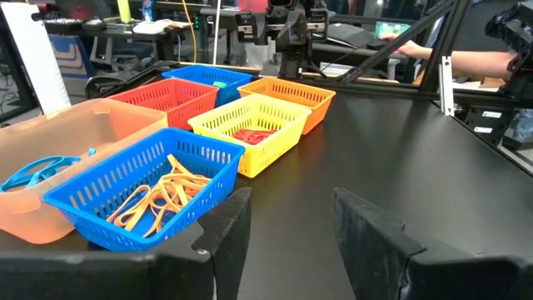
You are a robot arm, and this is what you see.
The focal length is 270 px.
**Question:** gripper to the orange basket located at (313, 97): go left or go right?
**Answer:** Pretty sure it's right.

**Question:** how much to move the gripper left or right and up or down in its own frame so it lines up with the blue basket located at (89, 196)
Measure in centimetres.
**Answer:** You'd move 17.8 centimetres left and 6.8 centimetres down.

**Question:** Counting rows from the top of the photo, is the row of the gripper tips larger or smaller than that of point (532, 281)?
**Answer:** The row number is smaller for the gripper tips.

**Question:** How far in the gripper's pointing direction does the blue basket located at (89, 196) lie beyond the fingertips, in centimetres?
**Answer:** It's 12.4 centimetres.

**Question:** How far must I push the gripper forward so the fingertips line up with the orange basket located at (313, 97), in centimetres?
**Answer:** Roughly 43.5 centimetres ahead of the tips.

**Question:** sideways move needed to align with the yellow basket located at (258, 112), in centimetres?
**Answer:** It's 2.9 centimetres left.

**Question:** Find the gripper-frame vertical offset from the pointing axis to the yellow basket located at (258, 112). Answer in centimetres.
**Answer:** It's 3.8 centimetres down in the gripper's frame.

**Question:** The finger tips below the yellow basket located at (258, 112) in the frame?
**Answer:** Yes.

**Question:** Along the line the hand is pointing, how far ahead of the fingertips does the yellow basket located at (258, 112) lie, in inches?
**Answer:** Approximately 14.1 inches.

